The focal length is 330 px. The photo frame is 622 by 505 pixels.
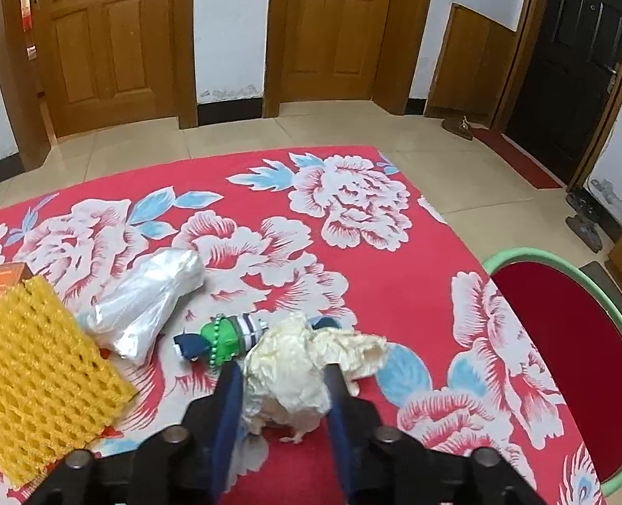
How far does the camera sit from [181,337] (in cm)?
14.2

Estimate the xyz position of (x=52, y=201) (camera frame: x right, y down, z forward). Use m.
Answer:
(-0.236, -0.055, 0.236)

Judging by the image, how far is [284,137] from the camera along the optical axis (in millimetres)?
1572

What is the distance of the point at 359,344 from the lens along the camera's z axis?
12.4 cm

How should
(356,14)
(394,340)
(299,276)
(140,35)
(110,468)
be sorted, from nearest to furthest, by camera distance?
1. (110,468)
2. (394,340)
3. (299,276)
4. (140,35)
5. (356,14)

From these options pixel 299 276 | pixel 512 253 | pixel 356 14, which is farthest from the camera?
pixel 356 14

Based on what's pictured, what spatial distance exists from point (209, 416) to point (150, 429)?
0.074 meters

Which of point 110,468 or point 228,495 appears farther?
point 228,495

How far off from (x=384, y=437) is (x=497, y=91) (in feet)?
9.485

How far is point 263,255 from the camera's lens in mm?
214

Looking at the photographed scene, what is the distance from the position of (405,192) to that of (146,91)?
1779mm

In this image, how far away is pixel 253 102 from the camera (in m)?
1.636

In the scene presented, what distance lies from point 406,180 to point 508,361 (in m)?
0.194

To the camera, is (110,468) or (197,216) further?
(197,216)

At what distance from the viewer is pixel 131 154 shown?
1358mm

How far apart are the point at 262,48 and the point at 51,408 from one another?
173.9 centimetres

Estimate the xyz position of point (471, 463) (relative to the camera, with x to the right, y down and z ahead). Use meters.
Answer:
(0.041, 0.050, 0.062)

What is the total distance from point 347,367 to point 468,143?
2.244m

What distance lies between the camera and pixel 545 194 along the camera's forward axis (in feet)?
5.494

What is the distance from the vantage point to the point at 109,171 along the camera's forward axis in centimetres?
124.9

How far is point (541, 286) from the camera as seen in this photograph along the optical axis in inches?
11.65

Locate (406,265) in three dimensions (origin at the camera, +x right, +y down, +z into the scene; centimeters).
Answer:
(6.6, 0.8, 22.5)

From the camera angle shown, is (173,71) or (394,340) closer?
(394,340)
